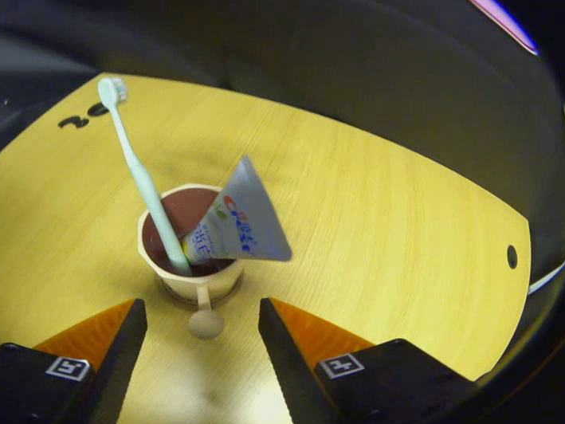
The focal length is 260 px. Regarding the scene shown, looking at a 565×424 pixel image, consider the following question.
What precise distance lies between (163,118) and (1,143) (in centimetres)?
61.6

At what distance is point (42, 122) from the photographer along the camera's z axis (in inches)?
12.38

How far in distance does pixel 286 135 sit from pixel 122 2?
1.131 feet

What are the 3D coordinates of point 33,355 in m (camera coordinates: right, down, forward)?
(-0.079, 0.065, 0.044)

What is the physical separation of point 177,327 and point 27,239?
24.5 cm

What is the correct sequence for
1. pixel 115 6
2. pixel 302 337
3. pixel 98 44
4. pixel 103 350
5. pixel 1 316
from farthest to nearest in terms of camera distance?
pixel 98 44 > pixel 115 6 > pixel 1 316 > pixel 302 337 > pixel 103 350

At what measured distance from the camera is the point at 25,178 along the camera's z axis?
251 mm

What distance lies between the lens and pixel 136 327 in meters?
0.10

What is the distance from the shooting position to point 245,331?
212 mm

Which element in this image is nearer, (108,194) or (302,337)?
(302,337)

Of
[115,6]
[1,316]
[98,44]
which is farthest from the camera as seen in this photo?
[98,44]

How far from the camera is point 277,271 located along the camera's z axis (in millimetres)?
251

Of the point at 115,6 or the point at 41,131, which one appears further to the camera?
the point at 41,131

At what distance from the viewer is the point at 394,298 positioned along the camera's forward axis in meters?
0.26

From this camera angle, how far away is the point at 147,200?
14.8 centimetres

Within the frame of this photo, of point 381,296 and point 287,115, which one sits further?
point 287,115

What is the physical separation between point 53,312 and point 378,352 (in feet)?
0.99

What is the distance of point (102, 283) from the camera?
206 mm

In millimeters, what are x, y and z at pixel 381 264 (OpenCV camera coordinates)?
(118, 68, 277)

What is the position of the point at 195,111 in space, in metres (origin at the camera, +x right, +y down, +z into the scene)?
(-0.131, -0.184, 0.362)

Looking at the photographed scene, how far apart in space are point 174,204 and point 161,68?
37.3 cm

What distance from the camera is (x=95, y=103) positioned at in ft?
1.16

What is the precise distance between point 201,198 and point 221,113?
0.810 ft
